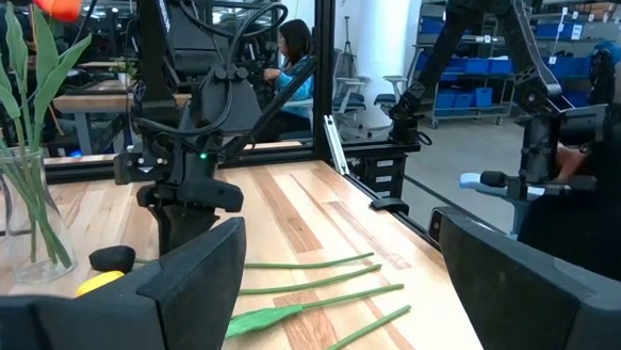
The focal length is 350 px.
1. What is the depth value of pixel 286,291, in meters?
0.392 m.
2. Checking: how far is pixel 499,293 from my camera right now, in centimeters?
7.7 cm.
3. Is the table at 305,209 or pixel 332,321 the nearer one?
Pixel 332,321.
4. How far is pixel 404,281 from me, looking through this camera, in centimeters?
41.4 cm.
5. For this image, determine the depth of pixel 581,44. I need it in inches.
167.6 in.
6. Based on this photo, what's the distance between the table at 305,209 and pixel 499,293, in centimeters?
52.3 cm.
